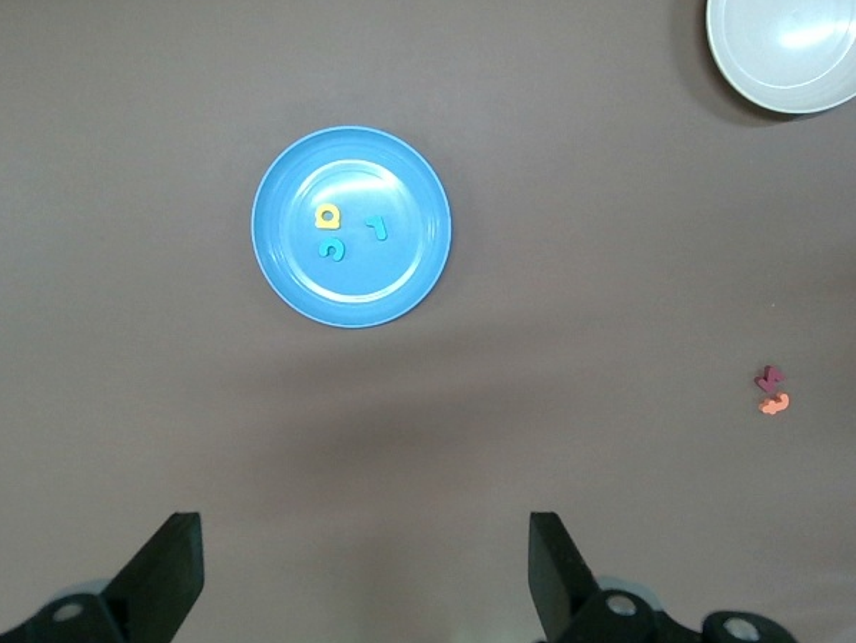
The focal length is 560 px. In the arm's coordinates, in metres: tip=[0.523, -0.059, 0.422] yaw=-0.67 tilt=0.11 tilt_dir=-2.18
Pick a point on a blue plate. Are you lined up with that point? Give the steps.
Blue plate: at (351, 221)
Spot straight below the gripper: (389, 293)
Gap right in the image ≈ -0.038 m
Gap up in the image ≈ 0.075 m
Image right, in the arm's axes = (cos(yaw), sin(yaw)) = (cos(-0.67), sin(-0.67)) = (0.784, -0.621)
Image up, in the arm's axes = (-sin(yaw), cos(yaw)) = (0.621, 0.784)
Move = gap right × image right + gap up × image up = -0.038 × (0.784, -0.621) + 0.075 × (0.621, 0.784) = (0.017, 0.082) m
Goal = tip + move = (0.523, -0.059) + (0.017, 0.082) = (0.540, 0.023) m
Distance to move = √(0.017² + 0.082²) = 0.084 m
Lined up (within 0.02 m)? 0.084 ≥ 0.02, so no
